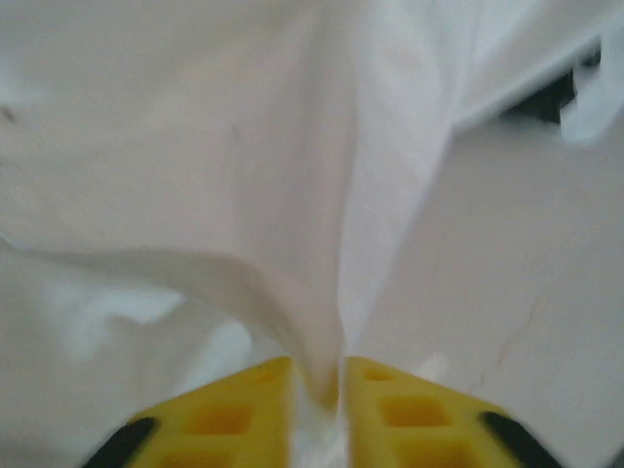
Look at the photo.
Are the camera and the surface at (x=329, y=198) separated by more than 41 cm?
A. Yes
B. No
B.
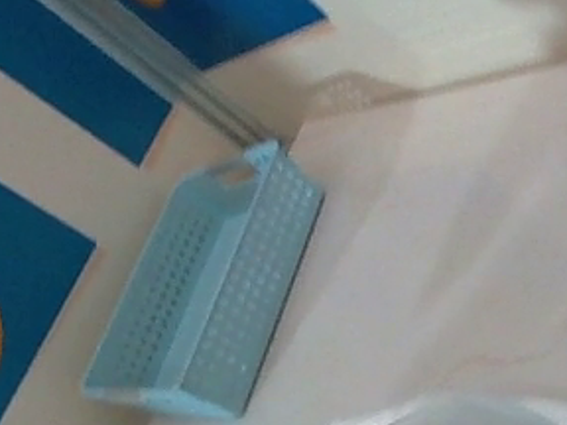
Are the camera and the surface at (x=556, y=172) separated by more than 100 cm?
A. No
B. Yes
A.
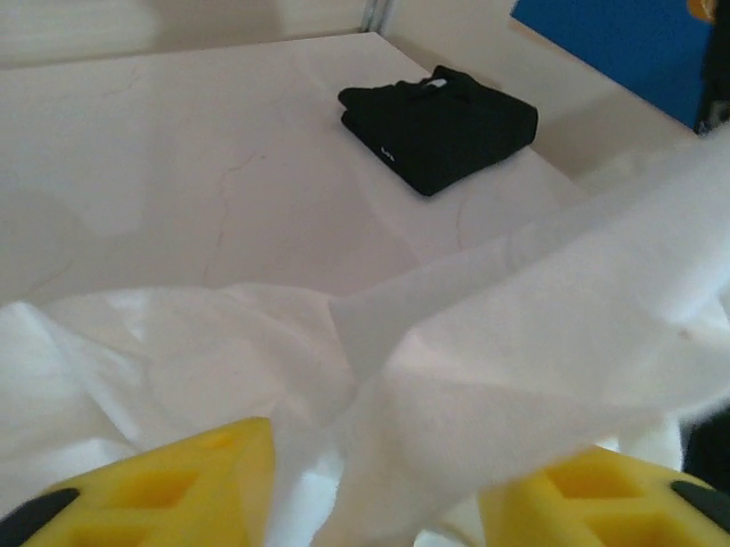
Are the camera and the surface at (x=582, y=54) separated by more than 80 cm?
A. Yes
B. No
B.
